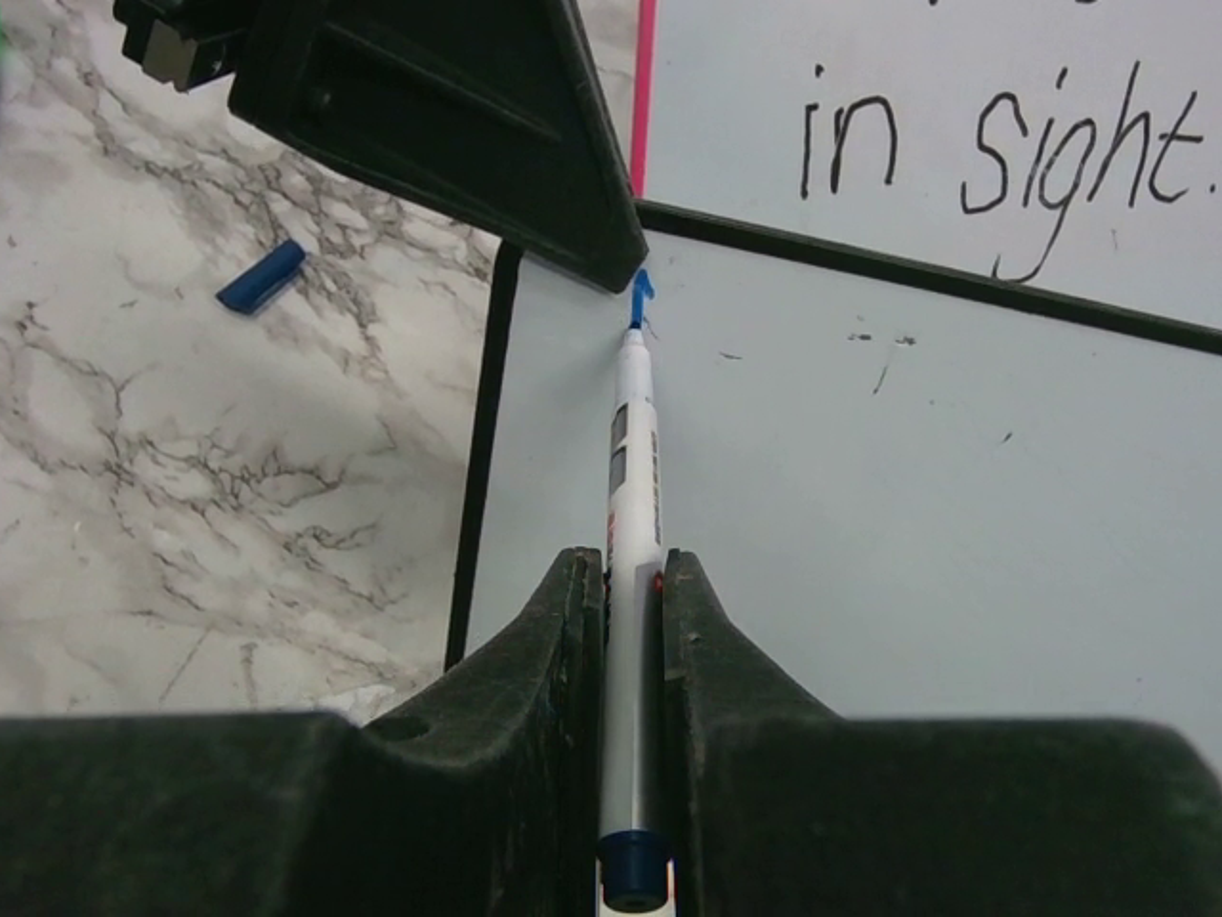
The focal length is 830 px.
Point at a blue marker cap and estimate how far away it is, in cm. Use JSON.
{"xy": [254, 287], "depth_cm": 35.4}
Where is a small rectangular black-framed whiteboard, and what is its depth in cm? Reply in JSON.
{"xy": [1035, 505], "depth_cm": 23.5}
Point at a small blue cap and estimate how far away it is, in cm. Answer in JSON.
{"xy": [631, 851], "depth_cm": 10.3}
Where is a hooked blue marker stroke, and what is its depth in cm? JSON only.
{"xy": [642, 291], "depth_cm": 19.7}
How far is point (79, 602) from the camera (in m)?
0.299
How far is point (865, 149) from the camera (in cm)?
35.1
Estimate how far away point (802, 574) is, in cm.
24.7
